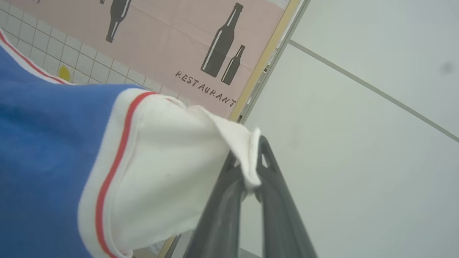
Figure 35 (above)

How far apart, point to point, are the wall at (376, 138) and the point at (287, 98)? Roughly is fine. about 0.34 m
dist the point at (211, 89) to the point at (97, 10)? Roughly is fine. about 0.36 m
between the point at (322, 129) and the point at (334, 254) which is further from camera the point at (334, 254)
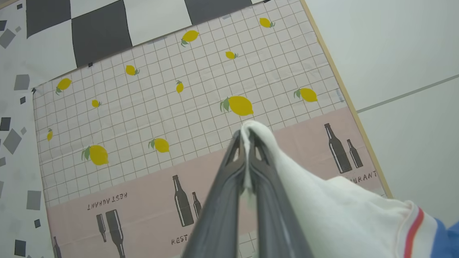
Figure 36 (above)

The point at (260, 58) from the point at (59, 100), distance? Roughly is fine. about 0.87 m
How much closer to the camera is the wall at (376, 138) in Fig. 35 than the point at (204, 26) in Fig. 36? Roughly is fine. 0.11 m
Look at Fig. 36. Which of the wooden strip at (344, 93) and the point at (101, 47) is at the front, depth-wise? the wooden strip at (344, 93)
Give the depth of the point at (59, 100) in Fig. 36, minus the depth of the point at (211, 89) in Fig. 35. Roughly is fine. 0.28 m
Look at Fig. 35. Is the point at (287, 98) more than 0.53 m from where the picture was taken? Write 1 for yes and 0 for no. 1
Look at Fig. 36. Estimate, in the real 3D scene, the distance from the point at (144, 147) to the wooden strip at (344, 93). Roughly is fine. about 0.79 m
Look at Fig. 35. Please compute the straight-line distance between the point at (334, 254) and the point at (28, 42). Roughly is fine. about 1.28 m
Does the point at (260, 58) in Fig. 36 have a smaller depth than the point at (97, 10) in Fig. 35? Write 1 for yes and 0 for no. 0
